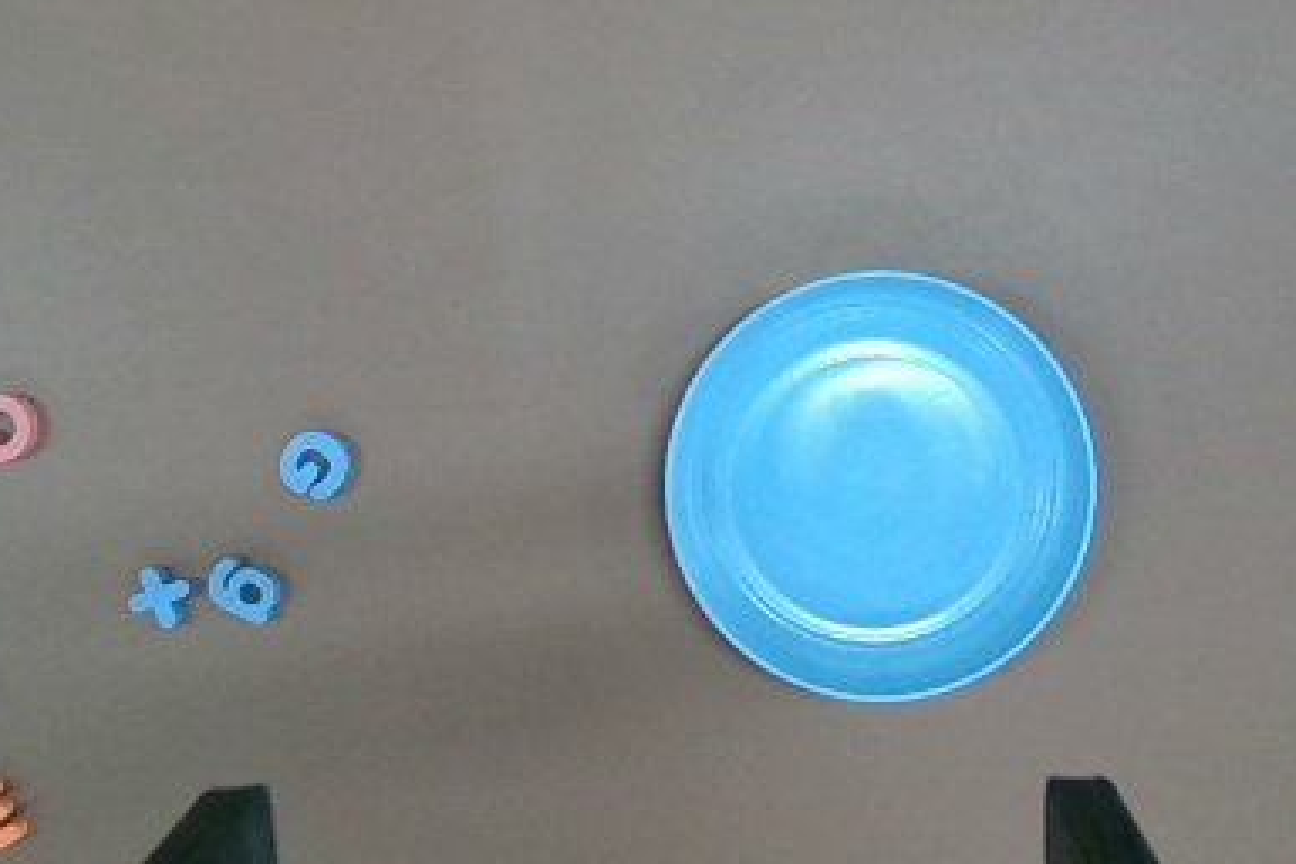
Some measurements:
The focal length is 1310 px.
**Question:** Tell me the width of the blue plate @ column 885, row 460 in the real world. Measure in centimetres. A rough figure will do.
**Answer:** Maybe 20 cm.

